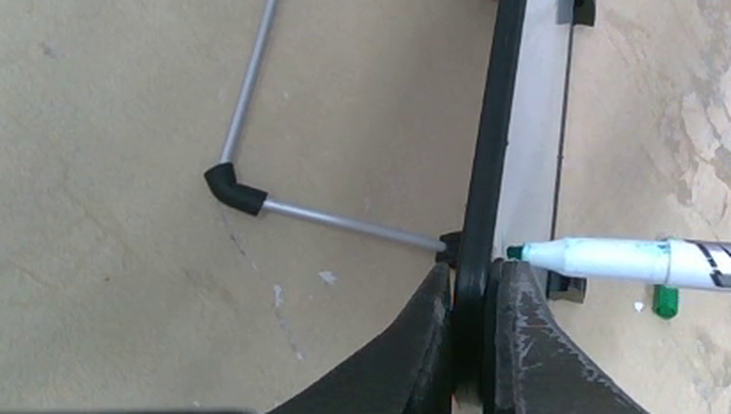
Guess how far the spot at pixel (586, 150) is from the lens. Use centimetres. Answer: 39.7 centimetres.
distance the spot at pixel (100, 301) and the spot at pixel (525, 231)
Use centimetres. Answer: 17.4 centimetres.
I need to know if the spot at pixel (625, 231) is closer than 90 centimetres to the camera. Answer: Yes.
